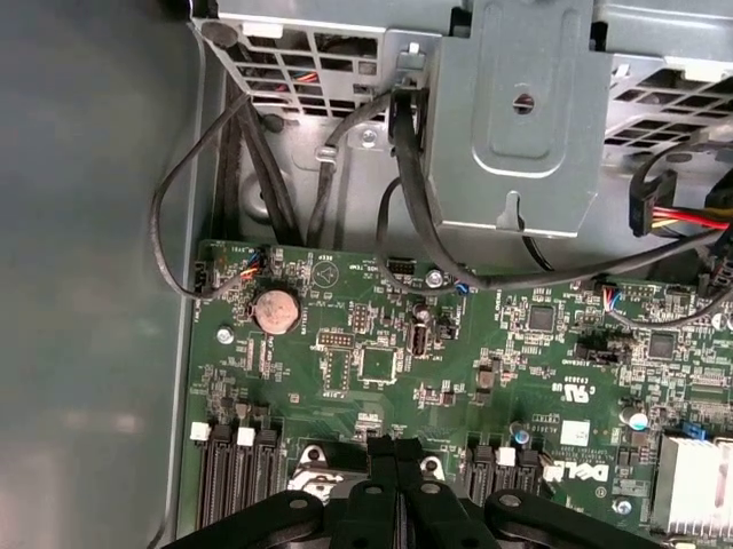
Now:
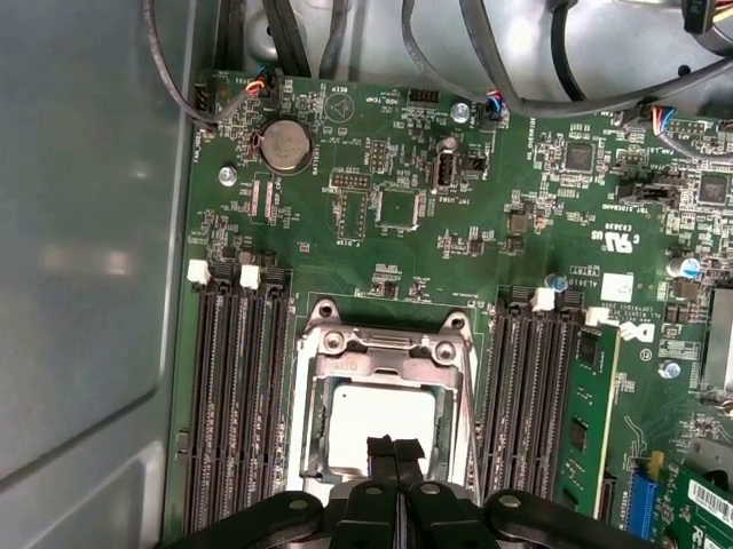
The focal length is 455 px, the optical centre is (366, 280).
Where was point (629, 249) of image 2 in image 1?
[586, 399]
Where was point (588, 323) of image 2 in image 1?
[545, 477]
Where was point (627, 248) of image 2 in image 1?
[584, 398]
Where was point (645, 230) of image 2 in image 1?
[600, 382]
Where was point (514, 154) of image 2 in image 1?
[483, 316]
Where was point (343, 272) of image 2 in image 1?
[329, 421]
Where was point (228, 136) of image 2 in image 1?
[225, 299]
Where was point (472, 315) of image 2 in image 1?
[444, 458]
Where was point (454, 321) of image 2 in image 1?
[428, 463]
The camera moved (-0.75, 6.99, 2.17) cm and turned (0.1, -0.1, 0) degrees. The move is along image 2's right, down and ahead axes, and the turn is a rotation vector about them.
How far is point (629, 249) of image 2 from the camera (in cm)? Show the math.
Same point in image 1: (586, 399)
Lens distortion: small
Without the rotation = (586, 399) rotated by (-0.1, 0.1, 0) degrees = (587, 400)
Parallax in y = 400 - 249 = 151 px
Pixels from centre = 400 - 280 = 120 px
Depth = (focal length * move down - pixels from centre * move ahead) / parallax = (455 * 6.99 - 120 * 2.17) / 151 = (3180.45 - 260.4) / 151 = 2920.05 / 151 = 19.3 cm
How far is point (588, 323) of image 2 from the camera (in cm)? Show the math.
Same point in image 1: (545, 477)
Lens distortion: small
Without the rotation = (545, 477) rotated by (-0.1, 0.1, 0) degrees = (546, 478)
Parallax in y = 478 - 323 = 155 px
Pixels from centre = 478 - 280 = 198 px
Depth = (focal length * move down - pixels from centre * move ahead) / parallax = (455 * 6.99 - 198 * 2.17) / 155 = (3180.45 - 429.66) / 155 = 2750.79 / 155 = 17.7 cm
